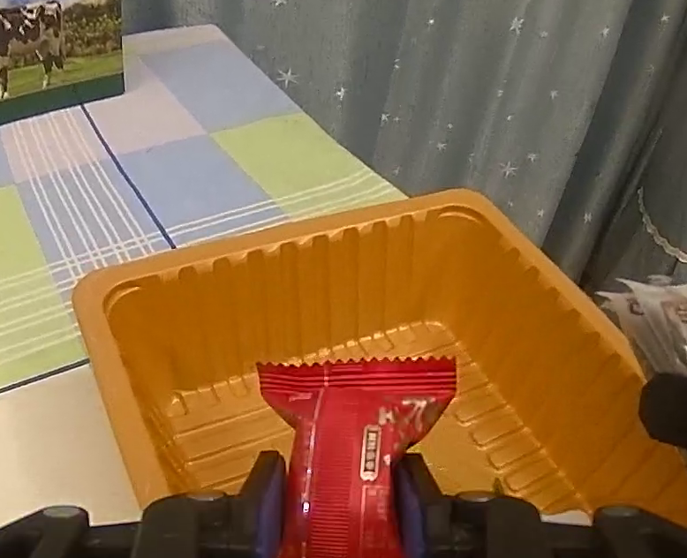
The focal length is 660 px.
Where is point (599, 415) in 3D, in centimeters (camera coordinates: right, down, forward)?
(11.7, 6.1, 28.1)

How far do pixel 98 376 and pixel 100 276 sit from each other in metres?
0.053

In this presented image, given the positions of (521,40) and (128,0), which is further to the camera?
(521,40)

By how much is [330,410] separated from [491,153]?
106.5 centimetres

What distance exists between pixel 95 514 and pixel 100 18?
37.9cm

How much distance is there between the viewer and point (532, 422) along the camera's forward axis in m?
0.314

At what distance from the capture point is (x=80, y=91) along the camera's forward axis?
49.3 cm

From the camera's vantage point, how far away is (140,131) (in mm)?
476

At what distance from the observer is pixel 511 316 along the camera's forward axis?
0.324m

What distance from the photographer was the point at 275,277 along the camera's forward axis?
0.304 m

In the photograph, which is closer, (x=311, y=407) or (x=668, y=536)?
(x=668, y=536)

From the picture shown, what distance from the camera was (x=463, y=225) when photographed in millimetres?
342

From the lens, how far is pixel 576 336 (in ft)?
0.953

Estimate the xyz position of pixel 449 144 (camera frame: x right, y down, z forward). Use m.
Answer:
(0.190, -0.243, 1.160)

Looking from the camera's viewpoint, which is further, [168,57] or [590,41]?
[590,41]

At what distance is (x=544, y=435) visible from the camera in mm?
307

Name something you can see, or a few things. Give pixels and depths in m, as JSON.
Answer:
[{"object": "orange tray", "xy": [363, 261], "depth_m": 0.325}, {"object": "red candy packet", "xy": [354, 447], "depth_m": 0.140}]

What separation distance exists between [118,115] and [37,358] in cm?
25.1
